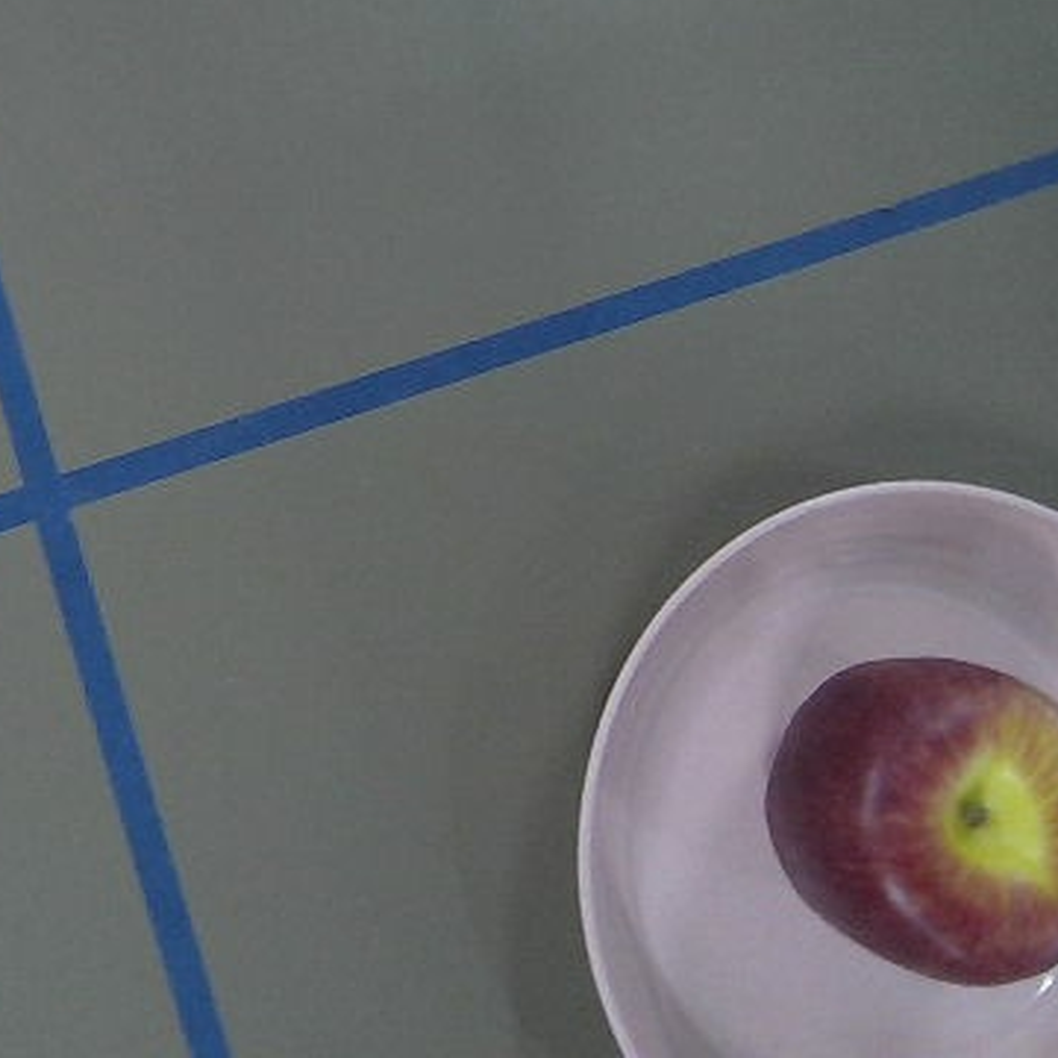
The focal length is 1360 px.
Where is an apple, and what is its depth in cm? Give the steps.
Position in the image: (936, 800)
Edges: (895, 958), (991, 671)
Span in pixels = sqrt((991 - 895)**2 + (958 - 671)**2) = 303 px
Real span ~ 7.4 cm
Distance from the camera = focal length * real span / span in pixels = 1360 * 7.4 / 303 = 33.2 cm
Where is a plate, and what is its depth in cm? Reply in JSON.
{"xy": [715, 962], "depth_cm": 37.4}
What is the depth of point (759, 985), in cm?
37.4
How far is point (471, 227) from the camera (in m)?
0.408
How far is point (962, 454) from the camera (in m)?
0.412
